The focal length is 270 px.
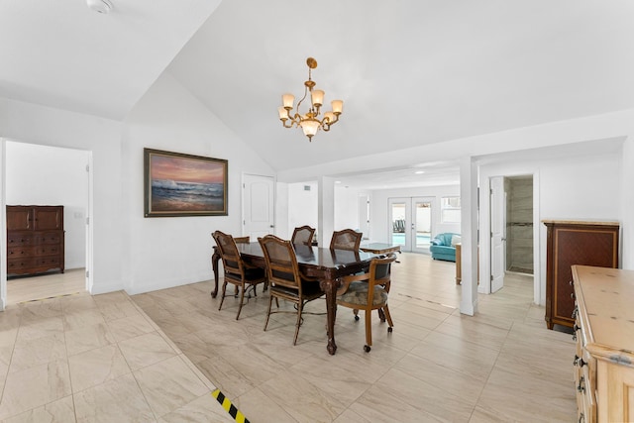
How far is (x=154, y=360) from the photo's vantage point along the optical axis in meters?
2.12

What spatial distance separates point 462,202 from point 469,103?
1232 millimetres

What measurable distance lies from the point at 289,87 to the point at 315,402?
143 inches

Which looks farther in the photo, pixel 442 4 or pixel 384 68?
pixel 384 68

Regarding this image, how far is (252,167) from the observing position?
18.9 feet

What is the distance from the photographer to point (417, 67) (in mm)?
2844

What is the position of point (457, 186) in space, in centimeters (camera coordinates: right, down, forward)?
(438, -77, 839)

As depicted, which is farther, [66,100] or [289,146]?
[289,146]

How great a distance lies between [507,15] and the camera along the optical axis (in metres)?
2.15

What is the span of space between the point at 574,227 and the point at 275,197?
504 centimetres

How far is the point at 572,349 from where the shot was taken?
2561 mm

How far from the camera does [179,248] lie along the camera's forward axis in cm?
477

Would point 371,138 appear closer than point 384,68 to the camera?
No

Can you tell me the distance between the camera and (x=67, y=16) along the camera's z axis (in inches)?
73.9

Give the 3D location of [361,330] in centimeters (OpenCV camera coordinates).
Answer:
(49, 132, 298)

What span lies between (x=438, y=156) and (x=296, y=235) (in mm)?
2453

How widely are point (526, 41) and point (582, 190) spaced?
2446 mm

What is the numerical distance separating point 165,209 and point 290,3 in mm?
3615

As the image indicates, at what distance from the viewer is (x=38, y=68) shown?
2.52 m

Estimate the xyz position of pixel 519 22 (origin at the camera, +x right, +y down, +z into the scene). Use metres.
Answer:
(1.63, -1.53, 2.17)

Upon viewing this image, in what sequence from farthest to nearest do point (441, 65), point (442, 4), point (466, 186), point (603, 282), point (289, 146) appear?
point (289, 146) → point (466, 186) → point (441, 65) → point (442, 4) → point (603, 282)

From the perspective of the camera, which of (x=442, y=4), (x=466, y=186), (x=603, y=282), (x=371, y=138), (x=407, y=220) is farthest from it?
(x=407, y=220)

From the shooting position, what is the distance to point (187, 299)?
3975 mm
